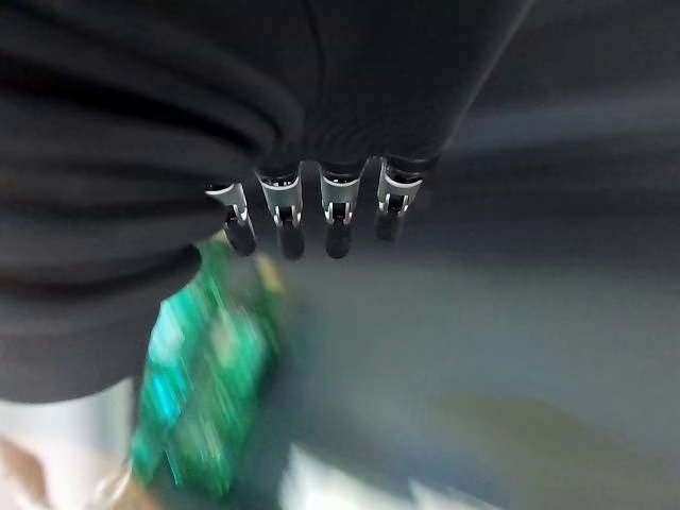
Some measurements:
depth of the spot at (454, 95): 0.064 m
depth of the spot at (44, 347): 0.092 m
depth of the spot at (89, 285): 0.075 m
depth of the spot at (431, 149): 0.084 m
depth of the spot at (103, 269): 0.074 m
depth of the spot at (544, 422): 0.248 m
